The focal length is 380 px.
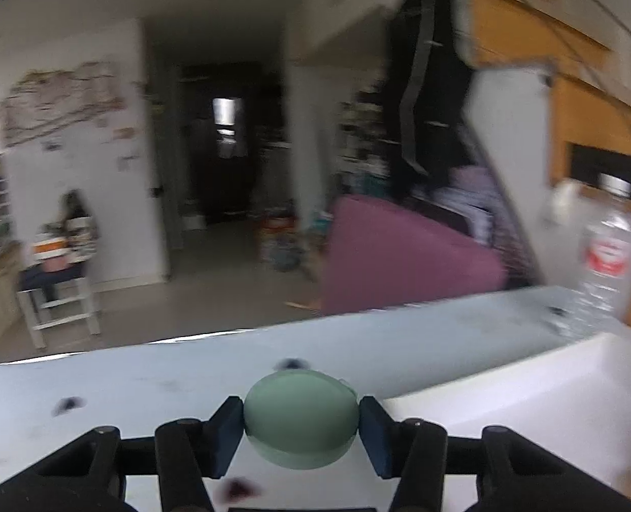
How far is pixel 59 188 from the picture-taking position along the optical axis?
2.13m

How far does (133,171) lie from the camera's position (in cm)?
226.4

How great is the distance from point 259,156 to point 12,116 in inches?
105.82

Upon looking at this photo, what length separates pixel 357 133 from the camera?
173.9cm

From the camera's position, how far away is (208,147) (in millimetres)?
4031

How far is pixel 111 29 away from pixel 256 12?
3.304ft

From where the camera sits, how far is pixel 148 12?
194.0 cm

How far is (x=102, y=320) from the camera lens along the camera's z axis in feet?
6.64

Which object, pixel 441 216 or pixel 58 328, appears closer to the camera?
pixel 441 216

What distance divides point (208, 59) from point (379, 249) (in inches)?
140.61

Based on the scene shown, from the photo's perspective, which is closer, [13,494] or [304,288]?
[13,494]

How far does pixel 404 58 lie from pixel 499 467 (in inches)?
42.61

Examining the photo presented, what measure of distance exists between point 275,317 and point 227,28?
2.35m

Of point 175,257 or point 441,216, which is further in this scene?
point 175,257

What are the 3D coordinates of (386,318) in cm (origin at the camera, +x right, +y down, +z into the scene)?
(9.1, 7.8, 47.4)

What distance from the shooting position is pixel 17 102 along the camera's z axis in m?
1.83

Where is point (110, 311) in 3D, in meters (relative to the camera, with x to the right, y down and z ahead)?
(-1.294, 0.315, 2.135)

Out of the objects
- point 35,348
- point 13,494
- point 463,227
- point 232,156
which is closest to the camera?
point 13,494

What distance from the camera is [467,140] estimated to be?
2.700 ft

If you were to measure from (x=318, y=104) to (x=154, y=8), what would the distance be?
4.226 feet

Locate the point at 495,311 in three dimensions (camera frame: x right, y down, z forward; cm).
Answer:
(25.3, 7.0, 48.6)

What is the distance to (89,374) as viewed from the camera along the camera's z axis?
36.0 cm

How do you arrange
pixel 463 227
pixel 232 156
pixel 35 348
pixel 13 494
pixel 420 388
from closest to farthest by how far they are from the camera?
1. pixel 13 494
2. pixel 420 388
3. pixel 463 227
4. pixel 35 348
5. pixel 232 156
